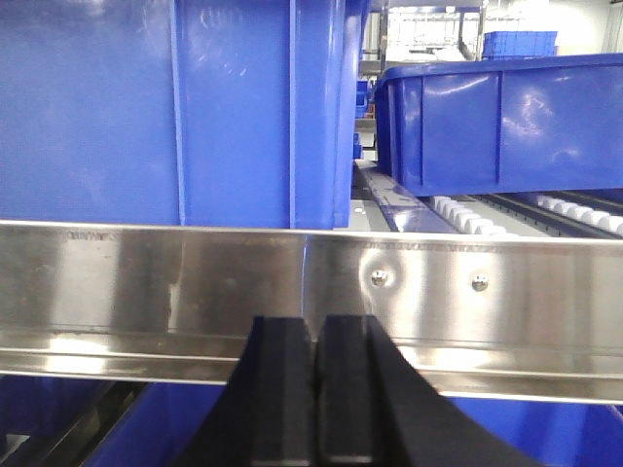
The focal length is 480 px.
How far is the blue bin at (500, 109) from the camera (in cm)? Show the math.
Actual span ~ 17.4 cm
Edges: (498, 61), (504, 191)
Span in the image = sqrt((504 - 498)**2 + (191 - 61)**2) = 130 px
Distance from the camera = focal length * actual span / span in the image = 480 * 17.4 / 130 = 64.2 cm
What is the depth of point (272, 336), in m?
0.103
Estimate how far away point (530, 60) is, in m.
0.630
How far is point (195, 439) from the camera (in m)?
0.074
